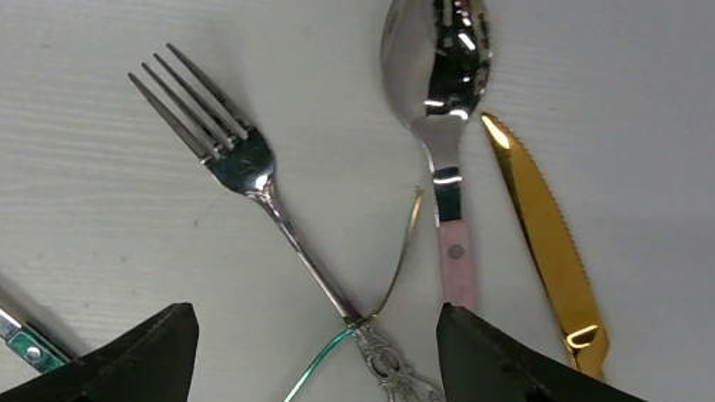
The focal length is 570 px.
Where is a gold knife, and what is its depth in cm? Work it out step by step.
Position in the image: (549, 239)
Edges: (529, 251), (571, 236)
Span in the image = sqrt((571 - 529)^2 + (251 - 236)^2) = 45 px
Physical span ≈ 1.8 cm
Depth = focal length * physical span / span in the image = 570 * 1.8 / 45 = 22.8 cm
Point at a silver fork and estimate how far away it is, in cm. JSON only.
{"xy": [222, 136], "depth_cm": 22.7}
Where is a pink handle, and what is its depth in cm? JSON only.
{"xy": [454, 232], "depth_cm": 23.1}
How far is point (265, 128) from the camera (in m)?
0.228
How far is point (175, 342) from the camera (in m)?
0.130
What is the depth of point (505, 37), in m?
0.218
